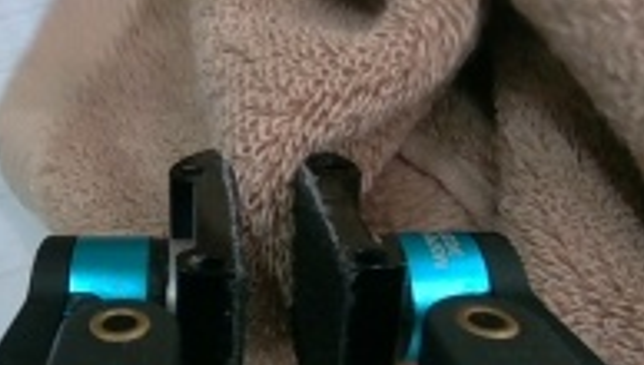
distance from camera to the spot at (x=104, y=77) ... 14.1 cm.
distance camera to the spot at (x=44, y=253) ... 8.2 cm.
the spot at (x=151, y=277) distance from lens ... 8.1 cm.
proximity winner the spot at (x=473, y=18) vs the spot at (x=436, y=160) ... The spot at (x=473, y=18).
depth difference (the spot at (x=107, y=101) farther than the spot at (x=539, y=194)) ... 2.3 cm.
